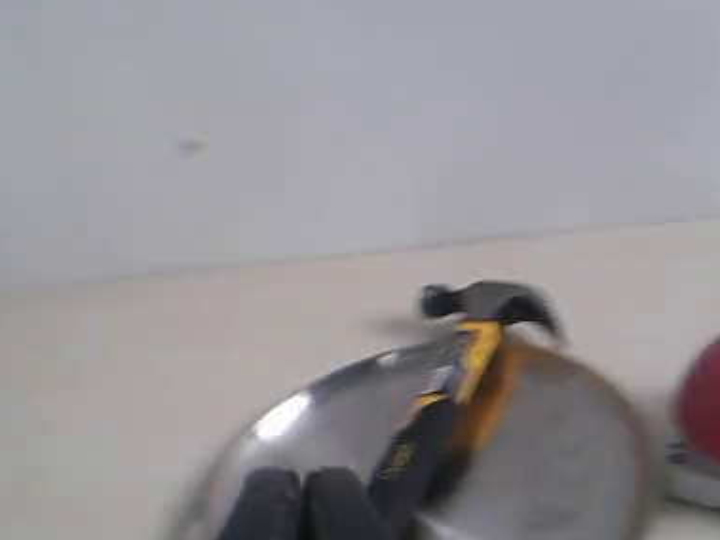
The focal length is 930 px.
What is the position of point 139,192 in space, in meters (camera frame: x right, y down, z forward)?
(-0.203, -0.071, 0.850)

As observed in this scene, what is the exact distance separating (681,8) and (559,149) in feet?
0.42

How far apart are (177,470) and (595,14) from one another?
0.41m

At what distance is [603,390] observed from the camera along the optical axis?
1.816 ft

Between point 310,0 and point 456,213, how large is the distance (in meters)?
0.21

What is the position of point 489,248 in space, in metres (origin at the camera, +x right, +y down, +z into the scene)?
(0.104, -0.018, 0.768)

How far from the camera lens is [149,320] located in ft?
2.74

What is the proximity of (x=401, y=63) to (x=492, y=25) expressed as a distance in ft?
0.24

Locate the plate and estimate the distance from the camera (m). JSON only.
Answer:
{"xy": [557, 485], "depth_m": 0.520}

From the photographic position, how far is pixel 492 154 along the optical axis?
2.376ft

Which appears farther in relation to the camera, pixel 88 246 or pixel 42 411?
pixel 88 246

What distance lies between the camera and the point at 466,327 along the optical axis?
2.039ft

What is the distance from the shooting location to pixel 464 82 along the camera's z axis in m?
0.69

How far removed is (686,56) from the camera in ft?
2.09

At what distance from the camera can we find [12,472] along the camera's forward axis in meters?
0.69

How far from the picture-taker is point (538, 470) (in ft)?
1.75

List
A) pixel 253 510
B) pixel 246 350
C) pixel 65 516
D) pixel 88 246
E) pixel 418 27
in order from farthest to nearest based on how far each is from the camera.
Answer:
pixel 88 246 → pixel 246 350 → pixel 418 27 → pixel 65 516 → pixel 253 510

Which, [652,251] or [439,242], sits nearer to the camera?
[652,251]
